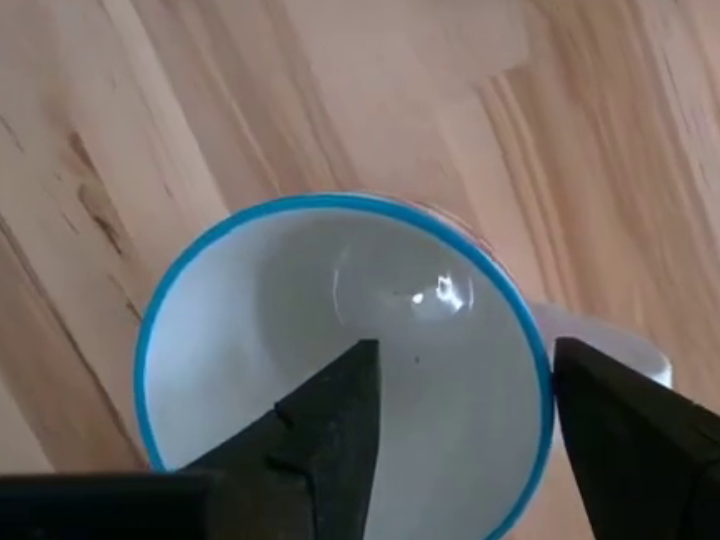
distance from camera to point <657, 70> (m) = 0.17
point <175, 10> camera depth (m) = 0.21
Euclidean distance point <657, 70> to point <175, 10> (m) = 0.18
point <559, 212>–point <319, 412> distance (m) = 0.15
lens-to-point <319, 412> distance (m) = 0.07
